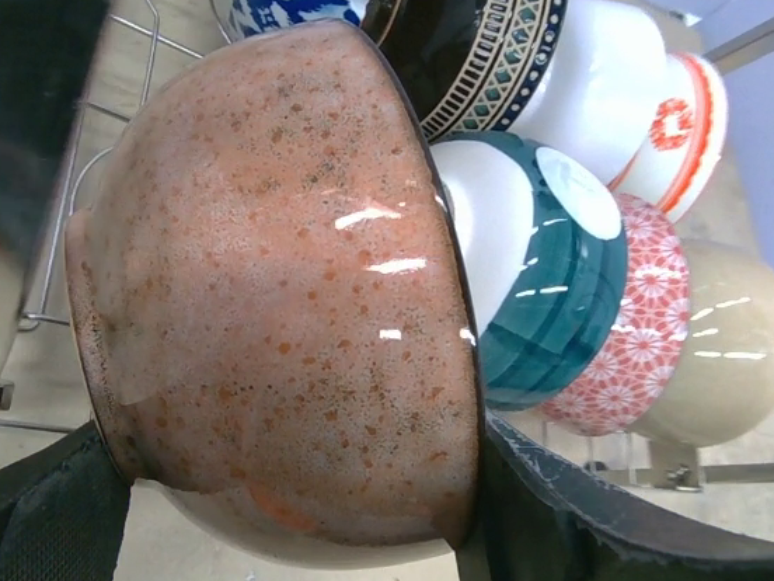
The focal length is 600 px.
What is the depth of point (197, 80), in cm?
10.9
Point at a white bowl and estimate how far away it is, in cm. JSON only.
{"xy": [596, 97], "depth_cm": 28.4}
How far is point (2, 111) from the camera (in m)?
0.073
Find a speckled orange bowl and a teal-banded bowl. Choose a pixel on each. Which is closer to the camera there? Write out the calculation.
Speckled orange bowl: pixel (271, 308), depth ≈ 9.3 cm
Teal-banded bowl: pixel (551, 308), depth ≈ 20.1 cm
Compare the depths: 9.3 < 20.1
Closer to the camera: speckled orange bowl
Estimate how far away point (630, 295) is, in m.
0.235
